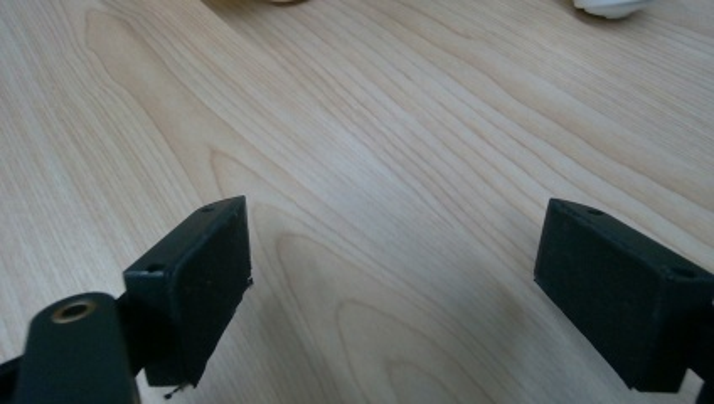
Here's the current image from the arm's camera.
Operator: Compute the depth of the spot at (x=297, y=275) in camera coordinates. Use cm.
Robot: 11.3 cm
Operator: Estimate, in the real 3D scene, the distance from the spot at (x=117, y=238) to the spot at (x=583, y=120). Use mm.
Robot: 178 mm
